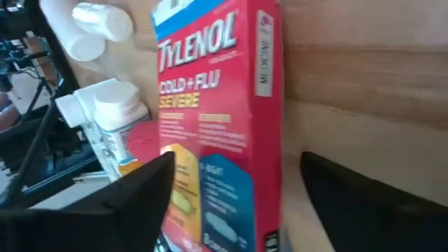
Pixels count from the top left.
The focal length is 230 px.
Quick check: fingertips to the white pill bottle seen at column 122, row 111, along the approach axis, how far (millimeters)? 113 millimeters
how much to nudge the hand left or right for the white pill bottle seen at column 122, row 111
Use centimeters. 10.8 centimeters left
